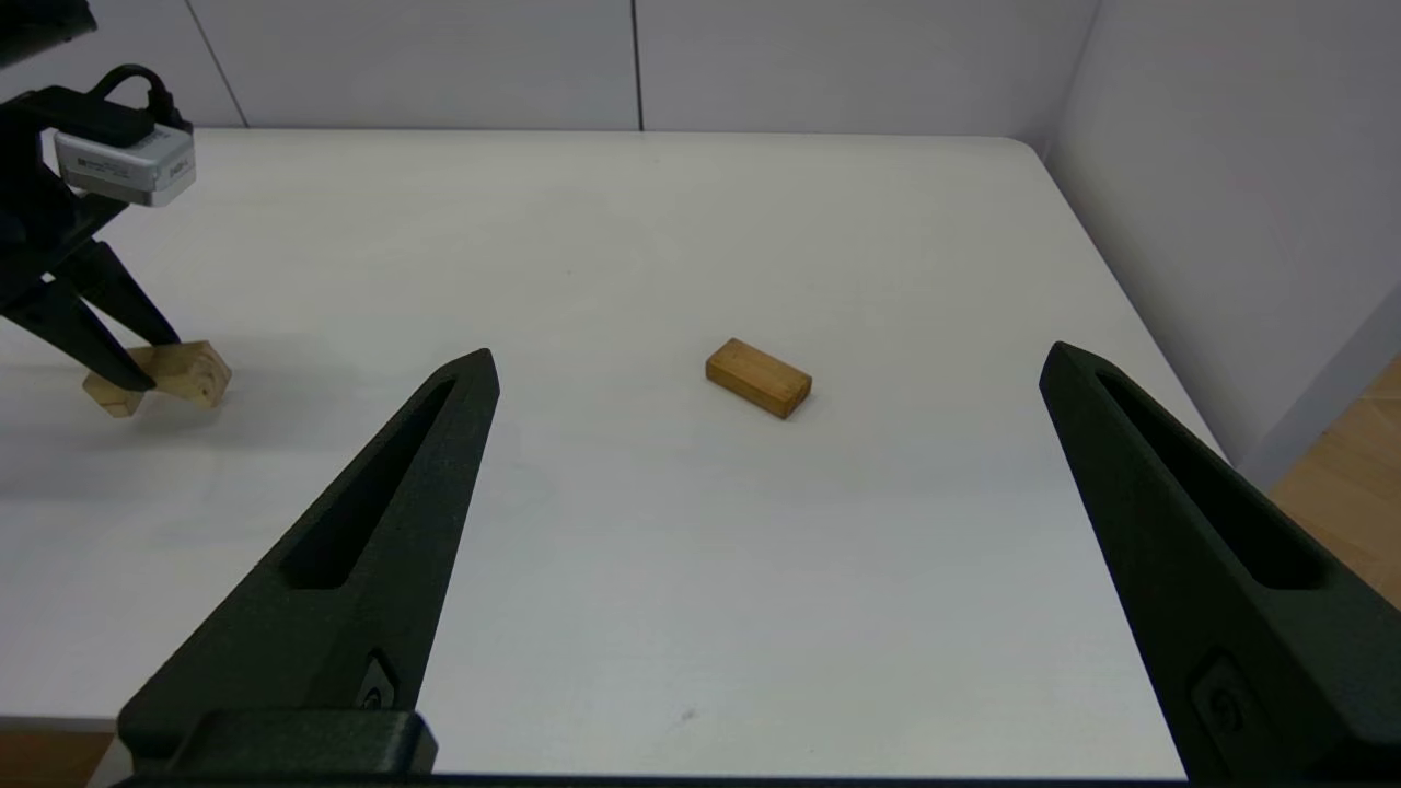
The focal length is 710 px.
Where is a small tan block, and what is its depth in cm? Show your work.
Location: (747, 370)
Edges: (711, 354), (802, 400)
Size in the image = √((802 − 711)² + (400 − 354)²) = 102 px
Actual size ≈ 6.4 cm
Depth = focal length × actual size ÷ size in the image = 710 × 6.4 ÷ 102 = 44.5 cm
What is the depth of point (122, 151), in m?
0.313
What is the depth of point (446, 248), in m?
0.566
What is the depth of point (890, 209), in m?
0.610
